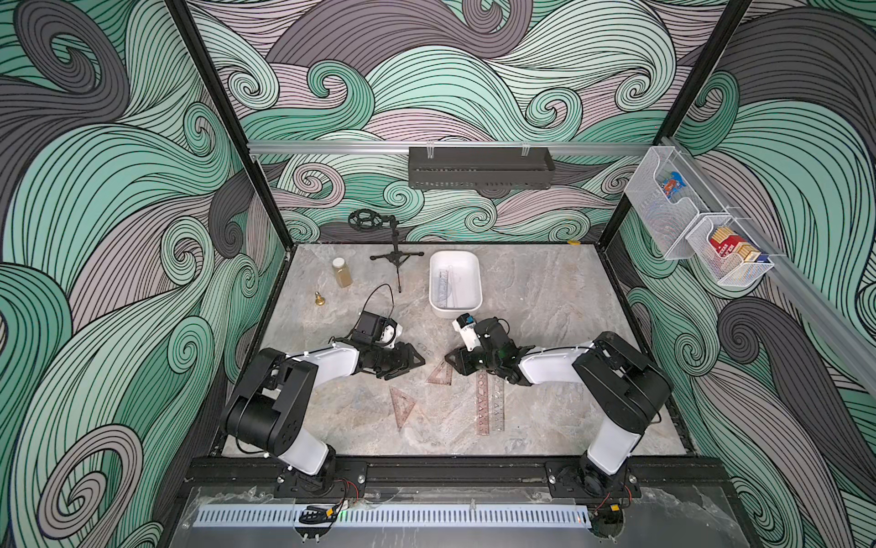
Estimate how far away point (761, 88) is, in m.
0.685
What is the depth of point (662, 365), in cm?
96.8
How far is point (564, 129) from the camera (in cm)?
95.1
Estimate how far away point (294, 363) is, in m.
0.506
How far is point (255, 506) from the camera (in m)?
0.723
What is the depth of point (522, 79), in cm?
84.1
